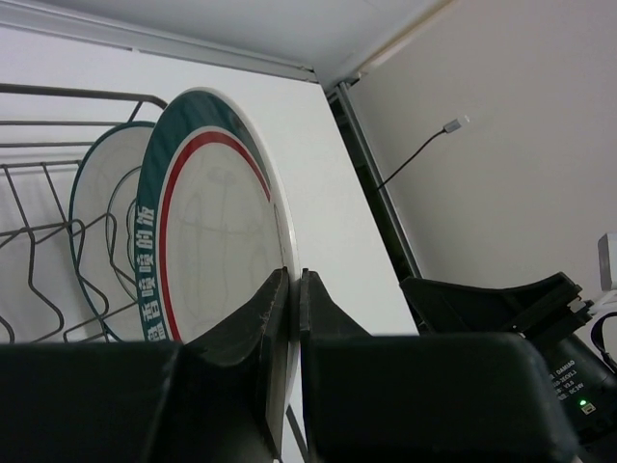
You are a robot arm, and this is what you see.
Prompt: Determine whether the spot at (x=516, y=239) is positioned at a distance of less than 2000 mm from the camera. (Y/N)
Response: Y

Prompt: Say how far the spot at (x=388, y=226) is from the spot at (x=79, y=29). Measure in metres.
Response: about 0.752 m

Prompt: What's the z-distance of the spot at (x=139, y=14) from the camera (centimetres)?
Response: about 51.6 cm

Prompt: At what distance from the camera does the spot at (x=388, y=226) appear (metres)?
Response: about 0.984 m

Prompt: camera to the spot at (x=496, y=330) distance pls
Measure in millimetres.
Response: about 281 mm

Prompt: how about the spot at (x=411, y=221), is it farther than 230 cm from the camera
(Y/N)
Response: N

